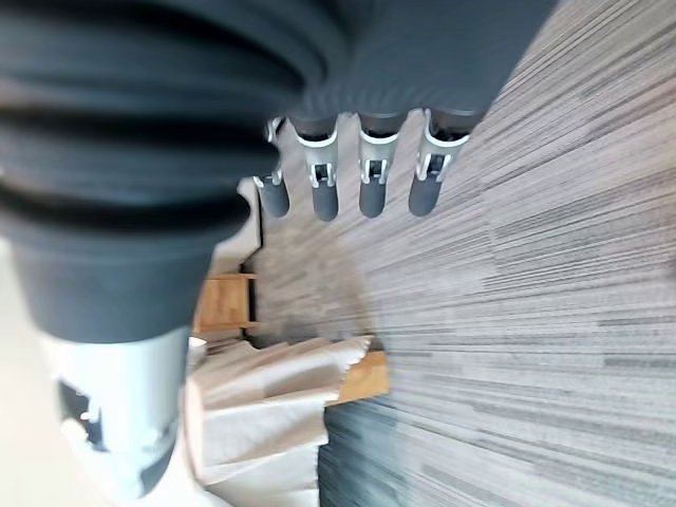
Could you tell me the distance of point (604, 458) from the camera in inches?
22.92

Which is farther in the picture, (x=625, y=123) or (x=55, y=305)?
(x=625, y=123)

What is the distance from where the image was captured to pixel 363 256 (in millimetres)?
1208

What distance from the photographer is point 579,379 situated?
2.030ft

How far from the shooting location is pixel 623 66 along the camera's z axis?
1.800 ft

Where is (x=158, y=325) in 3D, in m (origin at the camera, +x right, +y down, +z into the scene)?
(-0.037, 0.013, 0.075)

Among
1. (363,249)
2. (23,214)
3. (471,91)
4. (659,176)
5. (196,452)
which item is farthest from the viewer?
(363,249)

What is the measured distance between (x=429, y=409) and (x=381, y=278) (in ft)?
1.370

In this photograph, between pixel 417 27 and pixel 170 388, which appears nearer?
pixel 417 27

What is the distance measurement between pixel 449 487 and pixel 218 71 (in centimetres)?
107.3

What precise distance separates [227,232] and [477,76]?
6.9cm

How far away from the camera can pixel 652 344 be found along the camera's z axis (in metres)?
0.526

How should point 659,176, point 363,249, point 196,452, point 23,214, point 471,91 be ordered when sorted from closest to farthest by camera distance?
1. point 23,214
2. point 471,91
3. point 659,176
4. point 196,452
5. point 363,249

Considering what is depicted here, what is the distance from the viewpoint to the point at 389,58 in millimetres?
70

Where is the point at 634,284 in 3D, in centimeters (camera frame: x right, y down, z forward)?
(51.3, 2.4, 54.7)

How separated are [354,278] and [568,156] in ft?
2.484

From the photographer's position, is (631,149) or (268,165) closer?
(268,165)

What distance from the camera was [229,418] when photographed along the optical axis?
0.854 meters

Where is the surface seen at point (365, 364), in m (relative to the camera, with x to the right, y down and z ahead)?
(0.135, 0.294, 1.033)

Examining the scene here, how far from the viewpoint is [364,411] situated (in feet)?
3.918

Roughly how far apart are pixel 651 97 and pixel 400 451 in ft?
3.341

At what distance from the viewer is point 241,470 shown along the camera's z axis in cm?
83.3

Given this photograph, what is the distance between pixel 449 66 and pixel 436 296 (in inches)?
35.08
